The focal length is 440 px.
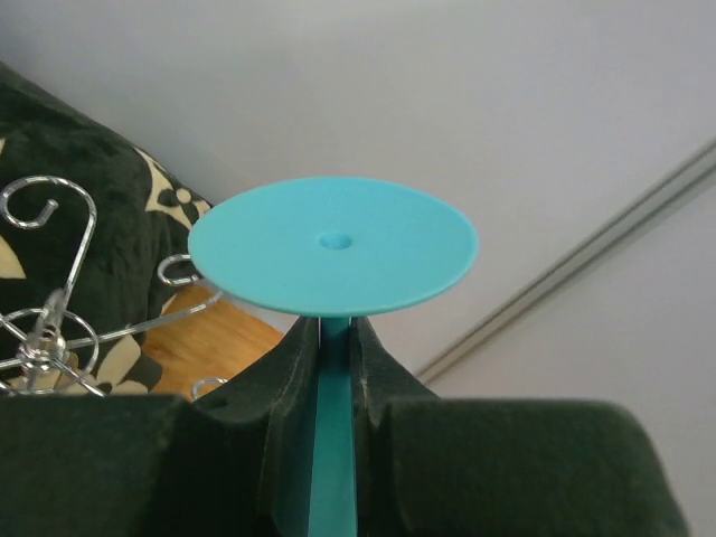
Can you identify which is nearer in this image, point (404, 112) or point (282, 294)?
point (282, 294)

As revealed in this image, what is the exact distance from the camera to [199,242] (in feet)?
0.354

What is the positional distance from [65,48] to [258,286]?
2.191 ft

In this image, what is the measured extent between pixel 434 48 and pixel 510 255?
30.9 centimetres

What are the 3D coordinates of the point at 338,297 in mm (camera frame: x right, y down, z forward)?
(-3, 7, 91)

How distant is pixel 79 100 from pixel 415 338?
0.636 meters

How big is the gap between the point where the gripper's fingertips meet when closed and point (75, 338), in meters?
0.370

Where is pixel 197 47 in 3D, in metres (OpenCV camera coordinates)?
(-0.199, -0.276, 0.546)

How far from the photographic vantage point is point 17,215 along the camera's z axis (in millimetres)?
398

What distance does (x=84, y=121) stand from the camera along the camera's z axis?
1.664 ft

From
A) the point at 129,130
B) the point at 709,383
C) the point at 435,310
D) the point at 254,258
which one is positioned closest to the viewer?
the point at 254,258

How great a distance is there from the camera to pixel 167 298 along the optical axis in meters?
0.573

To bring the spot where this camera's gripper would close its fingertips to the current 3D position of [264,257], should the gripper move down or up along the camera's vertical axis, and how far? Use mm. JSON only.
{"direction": "up", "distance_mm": 21}

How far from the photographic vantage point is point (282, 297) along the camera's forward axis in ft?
0.298

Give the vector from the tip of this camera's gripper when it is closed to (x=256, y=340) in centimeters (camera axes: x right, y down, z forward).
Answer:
(-16.3, 11.0, 60.1)

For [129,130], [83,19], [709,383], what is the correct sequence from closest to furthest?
1. [709,383]
2. [83,19]
3. [129,130]

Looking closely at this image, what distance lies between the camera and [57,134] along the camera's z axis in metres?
0.457

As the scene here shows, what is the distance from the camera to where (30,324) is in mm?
387

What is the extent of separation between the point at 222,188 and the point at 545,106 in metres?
0.457

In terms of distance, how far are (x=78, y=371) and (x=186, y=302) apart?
0.309 m

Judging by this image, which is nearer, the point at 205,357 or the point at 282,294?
the point at 282,294

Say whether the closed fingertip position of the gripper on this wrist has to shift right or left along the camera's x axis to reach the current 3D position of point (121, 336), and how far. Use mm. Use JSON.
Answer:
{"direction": "left", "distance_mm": 234}

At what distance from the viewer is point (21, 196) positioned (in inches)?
15.95

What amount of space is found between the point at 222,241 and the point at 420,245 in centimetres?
5.0

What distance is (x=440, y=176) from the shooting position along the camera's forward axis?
1.944 feet

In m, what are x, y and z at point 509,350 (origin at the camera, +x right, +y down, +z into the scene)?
(0.233, 0.128, 0.654)

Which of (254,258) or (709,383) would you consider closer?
(254,258)
